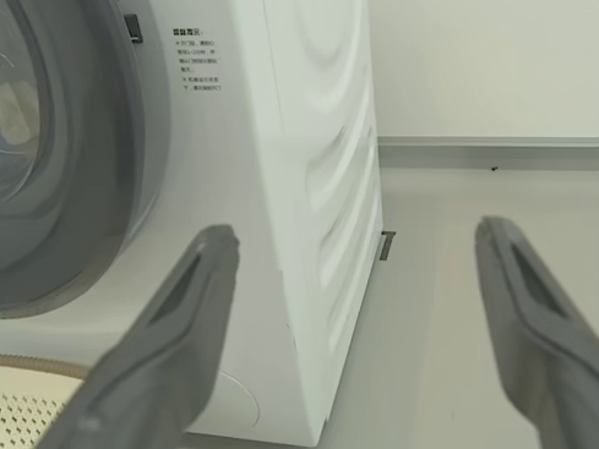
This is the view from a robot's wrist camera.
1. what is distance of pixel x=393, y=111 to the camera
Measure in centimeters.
107.8cm.
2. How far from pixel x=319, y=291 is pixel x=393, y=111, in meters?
0.550m.
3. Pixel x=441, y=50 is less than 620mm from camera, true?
No.
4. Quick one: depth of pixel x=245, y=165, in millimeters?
470mm.
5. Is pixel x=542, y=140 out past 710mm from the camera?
Yes.
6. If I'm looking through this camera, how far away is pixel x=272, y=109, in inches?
18.5in.
